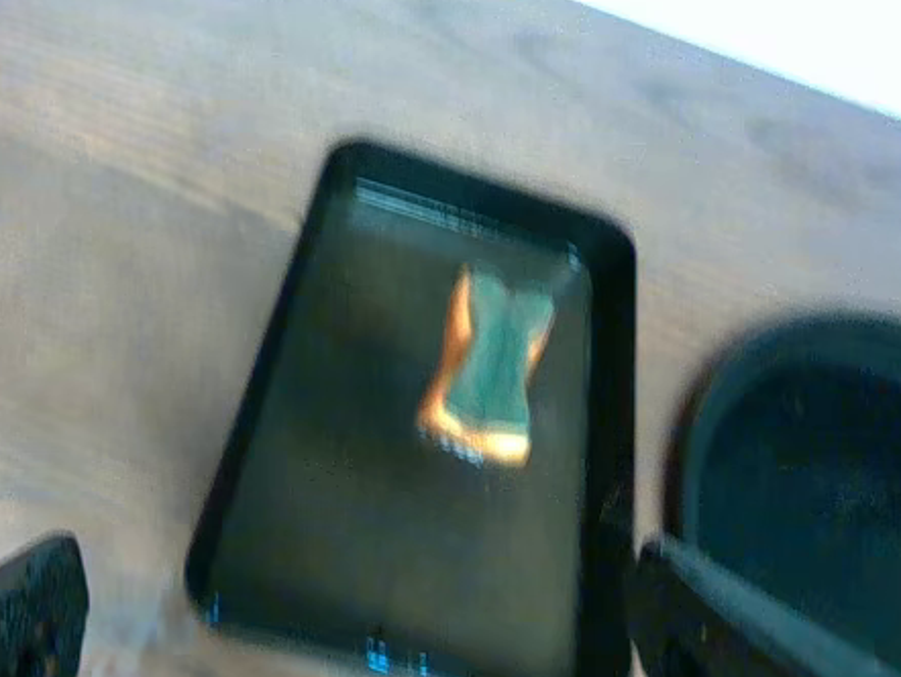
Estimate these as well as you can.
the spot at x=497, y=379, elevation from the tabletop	32 mm
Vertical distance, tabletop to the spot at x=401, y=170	32 mm
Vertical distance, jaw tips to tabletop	211 mm
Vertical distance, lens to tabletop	309 mm
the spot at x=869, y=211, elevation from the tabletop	0 mm
